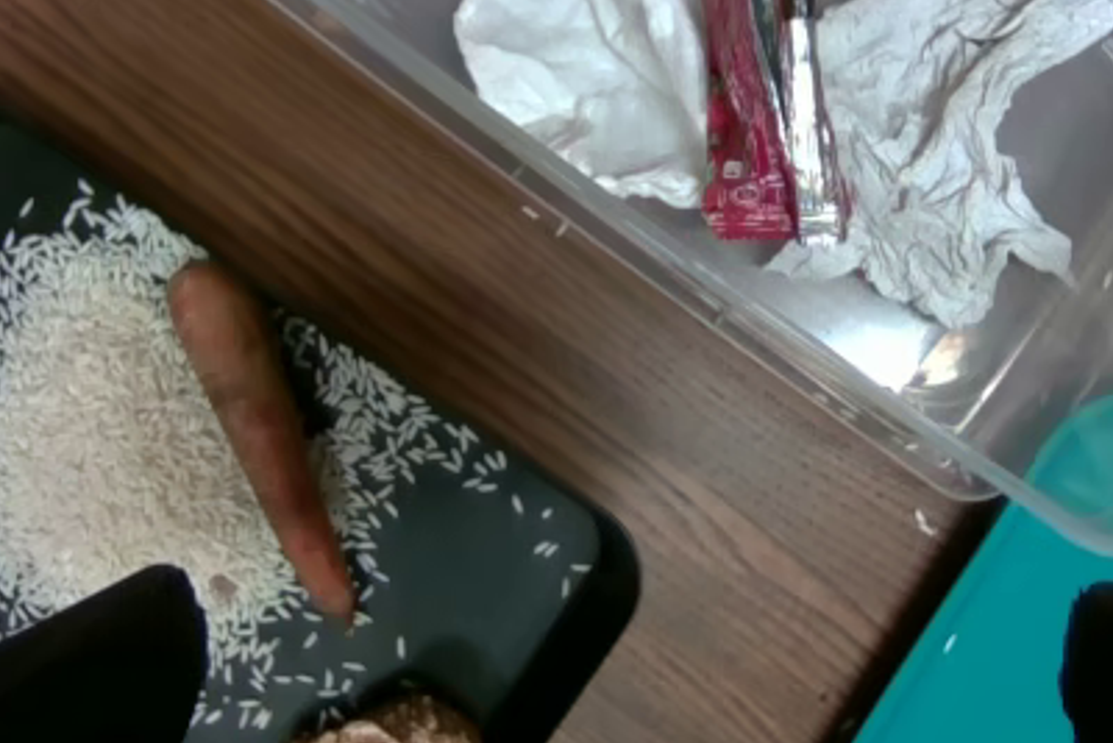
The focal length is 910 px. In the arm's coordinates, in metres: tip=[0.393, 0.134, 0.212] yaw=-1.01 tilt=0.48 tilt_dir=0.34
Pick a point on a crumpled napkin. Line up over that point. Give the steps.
Crumpled napkin: pixel (580, 32)
Where the gripper would land: (563, 402)
Error right in the picture ≈ 0.002 m
Error up in the picture ≈ 0.122 m
Picture right, in the arm's axes = (cos(yaw), sin(yaw)) = (cos(-1.01), sin(-1.01)) = (0.532, -0.847)
Picture up, in the arm's axes = (-sin(yaw), cos(yaw)) = (0.847, 0.532)
Move = error right × picture right + error up × picture up = 0.002 × (0.532, -0.847) + 0.122 × (0.847, 0.532) = (0.104, 0.063) m
New position = tip + move = (0.393, 0.134) + (0.104, 0.063) = (0.497, 0.197) m
Distance to move = √(0.104² + 0.063²) = 0.122 m
Already lined up (within 0.02 m)? 0.122 ≥ 0.02, so no
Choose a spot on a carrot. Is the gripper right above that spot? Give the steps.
Carrot: pixel (260, 435)
Where the gripper would land: (563, 402)
Error right in the picture ≈ -0.095 m
Error up in the picture ≈ -0.008 m
Picture right, in the arm's axes = (cos(yaw), sin(yaw)) = (cos(-1.01), sin(-1.01)) = (0.532, -0.847)
Picture up, in the arm's axes = (-sin(yaw), cos(yaw)) = (0.847, 0.532)
Move = error right × picture right + error up × picture up = -0.095 × (0.532, -0.847) + (-0.008) × (0.847, 0.532) = (-0.057, 0.076) m
New position = tip + move = (0.393, 0.134) + (-0.057, 0.076) = (0.336, 0.210) m
Distance to move = √((-0.057)² + 0.076²) = 0.095 m
Lined up (within 0.02 m)? 0.095 ≥ 0.02, so no
